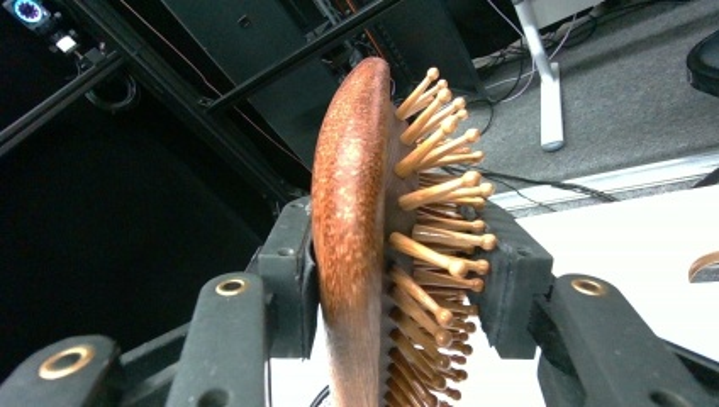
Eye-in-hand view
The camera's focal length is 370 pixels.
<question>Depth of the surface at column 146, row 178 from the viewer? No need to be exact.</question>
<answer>~121 cm</answer>
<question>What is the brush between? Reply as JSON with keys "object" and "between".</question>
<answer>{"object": "brush", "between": "gripper jaws"}</answer>
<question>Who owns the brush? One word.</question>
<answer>Unknown</answer>
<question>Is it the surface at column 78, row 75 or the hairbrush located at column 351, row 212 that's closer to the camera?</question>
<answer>The hairbrush located at column 351, row 212</answer>
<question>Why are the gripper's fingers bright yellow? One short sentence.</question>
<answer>The gripper's fingers are dark grey, not bright yellow.</answer>
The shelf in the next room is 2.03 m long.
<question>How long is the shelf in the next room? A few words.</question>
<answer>2.03 m long</answer>
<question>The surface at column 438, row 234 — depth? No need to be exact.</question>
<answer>~9 cm</answer>
